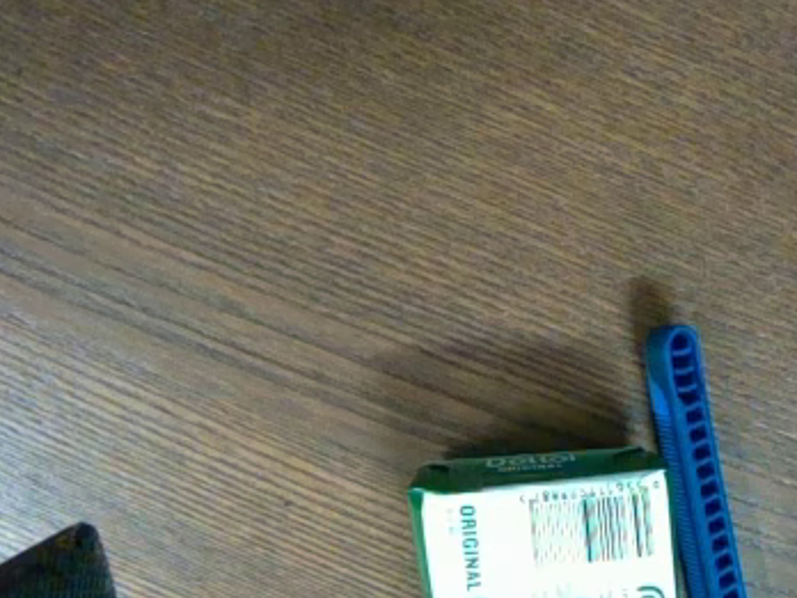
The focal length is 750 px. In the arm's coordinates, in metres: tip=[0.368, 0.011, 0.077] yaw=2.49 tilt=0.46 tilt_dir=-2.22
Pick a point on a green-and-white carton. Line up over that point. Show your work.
Green-and-white carton: at (546, 551)
Where the gripper would land: (474, 445)
Error right in the picture ≈ 0.015 m
Error up in the picture ≈ -0.018 m
Picture right, in the arm's axes = (cos(yaw), sin(yaw)) = (cos(2.49), sin(2.49)) = (-0.795, 0.606)
Picture up, in the arm's axes = (-sin(yaw), cos(yaw)) = (-0.606, -0.795)
Move = error right × picture right + error up × picture up = 0.015 × (-0.795, 0.606) + (-0.018) × (-0.606, -0.795) = (-0.001, 0.023) m
Target = tip + move = (0.368, 0.011) + (-0.001, 0.023) = (0.367, 0.034) m
Distance to move = √((-0.001)² + 0.023²) = 0.023 m
Lined up before the move (within 0.02 m)? 0.023 ≥ 0.02, so no
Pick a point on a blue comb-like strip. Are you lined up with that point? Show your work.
Blue comb-like strip: at (672, 347)
Where the gripper would land: (474, 445)
Error right in the picture ≈ 0.046 m
Error up in the picture ≈ 0.022 m
Picture right, in the arm's axes = (cos(yaw), sin(yaw)) = (cos(2.49), sin(2.49)) = (-0.795, 0.606)
Picture up, in the arm's axes = (-sin(yaw), cos(yaw)) = (-0.606, -0.795)
Move = error right × picture right + error up × picture up = 0.046 × (-0.795, 0.606) + 0.022 × (-0.606, -0.795) = (-0.050, 0.010) m
Target = tip + move = (0.368, 0.011) + (-0.050, 0.010) = (0.318, 0.021) m
Distance to move = √((-0.050)² + 0.010²) = 0.051 m
Lined up (within 0.02 m)? 0.051 ≥ 0.02, so no
